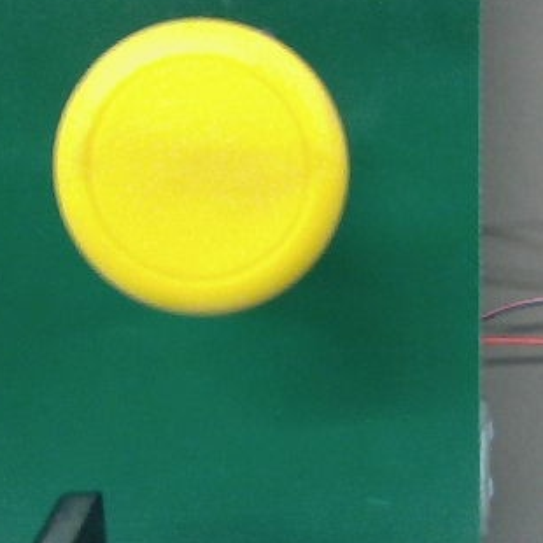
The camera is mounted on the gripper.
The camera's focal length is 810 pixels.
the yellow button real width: 5.1cm.
